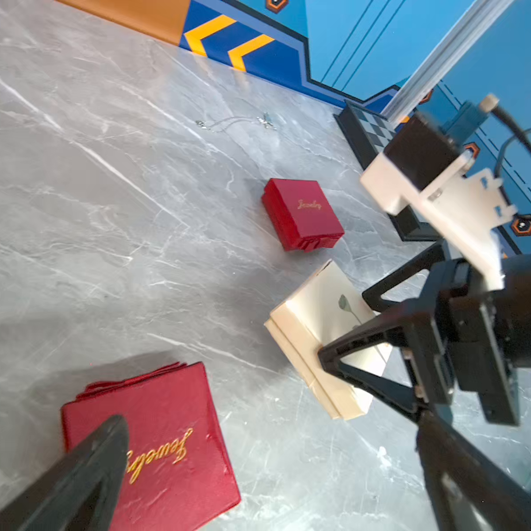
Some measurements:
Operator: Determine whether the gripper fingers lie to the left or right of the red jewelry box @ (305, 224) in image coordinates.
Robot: left
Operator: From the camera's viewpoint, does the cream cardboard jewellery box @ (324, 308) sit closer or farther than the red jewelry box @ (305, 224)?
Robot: closer
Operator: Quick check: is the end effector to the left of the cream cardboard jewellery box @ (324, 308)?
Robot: yes
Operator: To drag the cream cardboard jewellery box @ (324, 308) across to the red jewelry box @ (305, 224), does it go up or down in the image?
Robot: up
